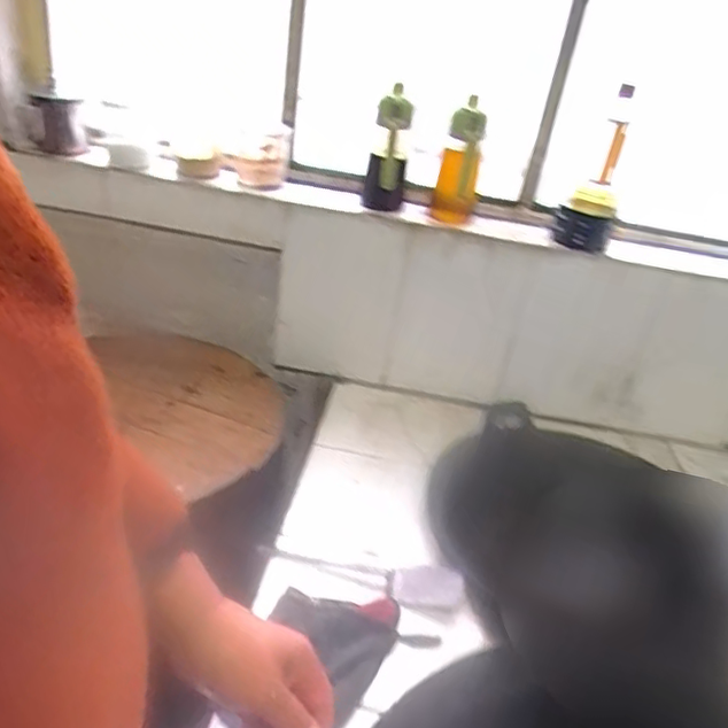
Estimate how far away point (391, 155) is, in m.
0.948
